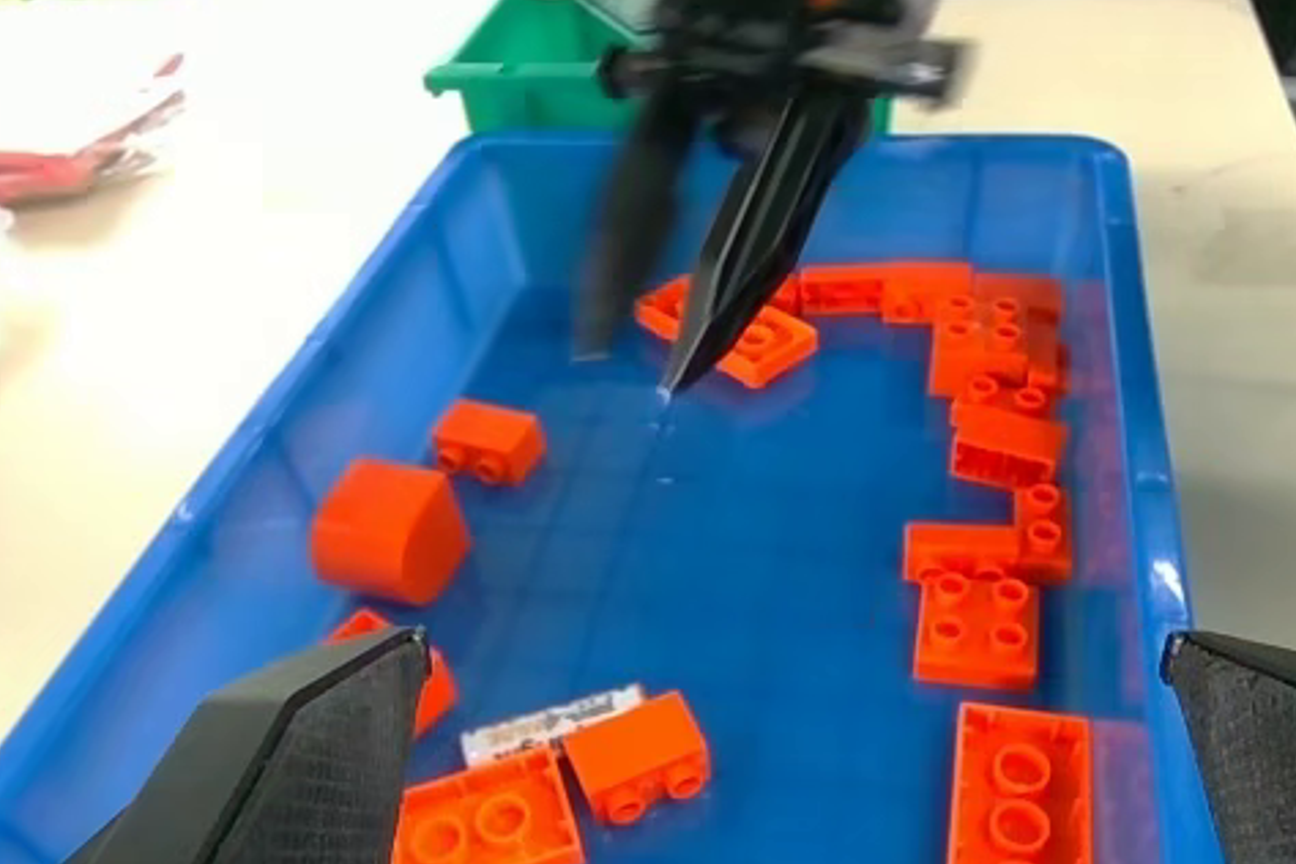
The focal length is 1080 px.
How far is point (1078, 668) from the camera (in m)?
0.26
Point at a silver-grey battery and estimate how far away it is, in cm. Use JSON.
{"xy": [550, 725], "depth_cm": 25.6}
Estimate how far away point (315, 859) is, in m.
0.07
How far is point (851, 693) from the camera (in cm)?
26.6
